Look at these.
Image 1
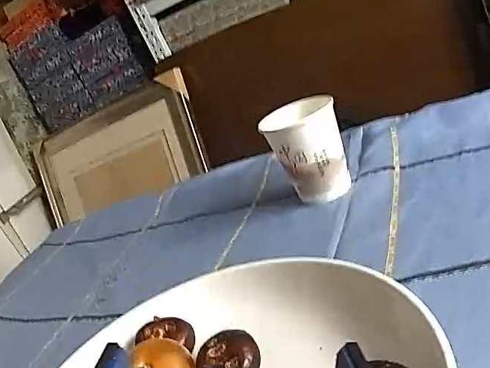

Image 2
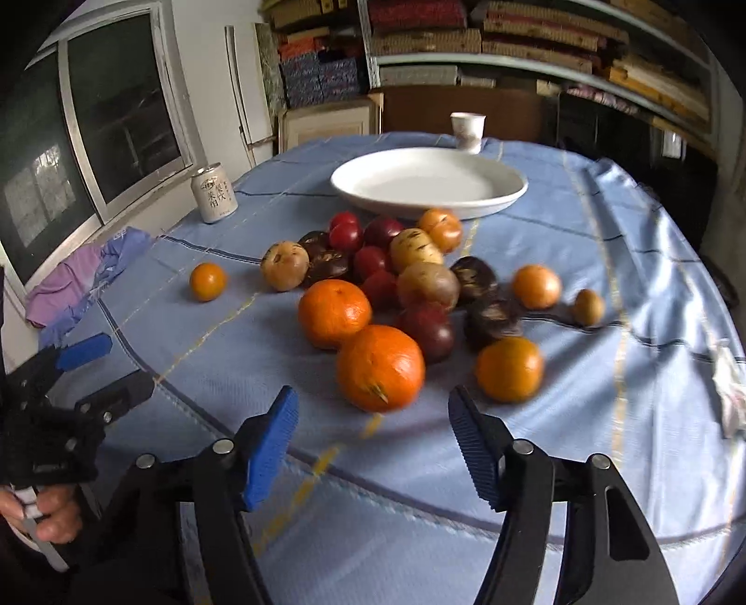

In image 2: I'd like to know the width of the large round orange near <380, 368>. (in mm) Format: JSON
{"answer_mm": 44}
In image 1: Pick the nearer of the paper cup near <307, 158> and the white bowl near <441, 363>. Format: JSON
{"answer": "white bowl"}
